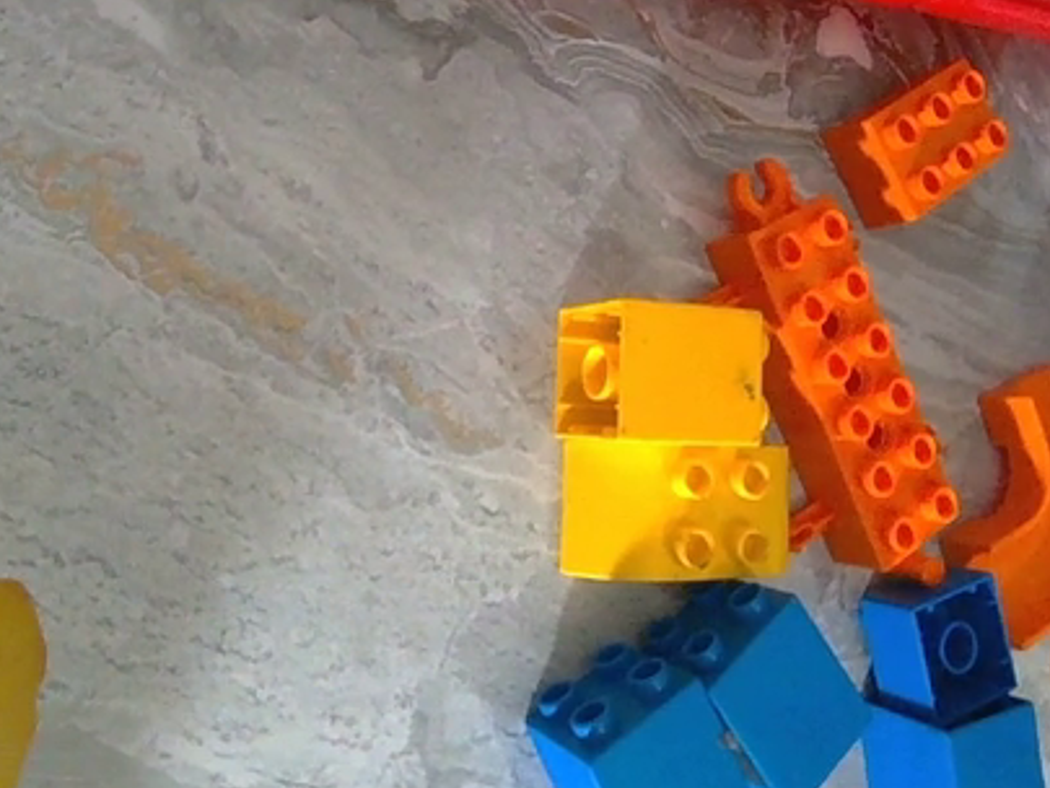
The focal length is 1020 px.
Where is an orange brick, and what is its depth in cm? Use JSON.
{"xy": [926, 141], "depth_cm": 28.9}
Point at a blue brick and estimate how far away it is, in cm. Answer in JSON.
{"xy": [628, 737], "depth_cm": 21.1}
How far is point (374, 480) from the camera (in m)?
0.227
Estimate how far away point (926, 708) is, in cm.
25.8
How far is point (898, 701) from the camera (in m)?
0.267
